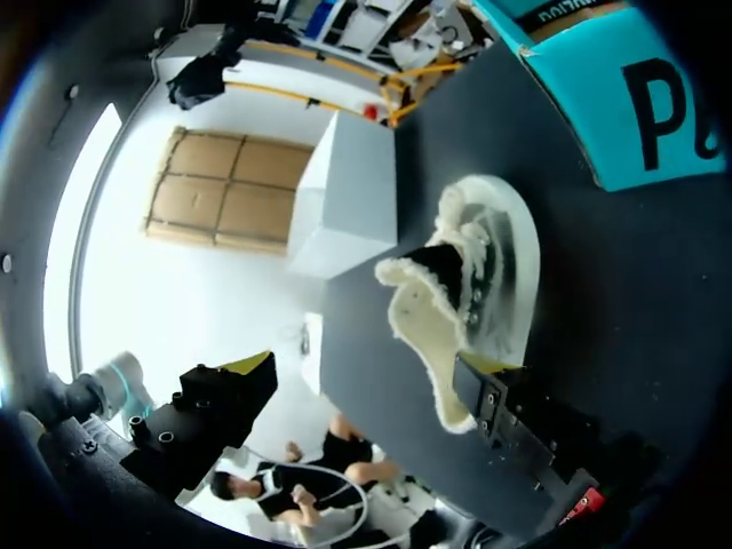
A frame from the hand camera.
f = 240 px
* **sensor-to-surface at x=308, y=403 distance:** 1.48 m
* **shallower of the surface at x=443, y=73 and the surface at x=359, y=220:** the surface at x=359, y=220
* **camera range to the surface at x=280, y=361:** 1.45 m
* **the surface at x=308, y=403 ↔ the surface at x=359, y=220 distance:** 1.53 m
